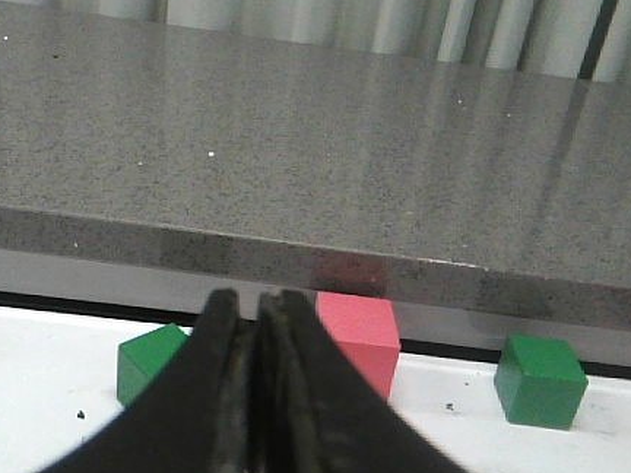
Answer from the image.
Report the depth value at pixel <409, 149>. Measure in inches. 31.1 inches
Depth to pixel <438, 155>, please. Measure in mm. 785 millimeters
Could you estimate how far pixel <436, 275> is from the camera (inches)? 23.3 inches
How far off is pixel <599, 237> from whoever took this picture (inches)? 26.3 inches
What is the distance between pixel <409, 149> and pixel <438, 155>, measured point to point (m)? 0.032 meters
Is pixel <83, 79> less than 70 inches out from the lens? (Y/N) Y
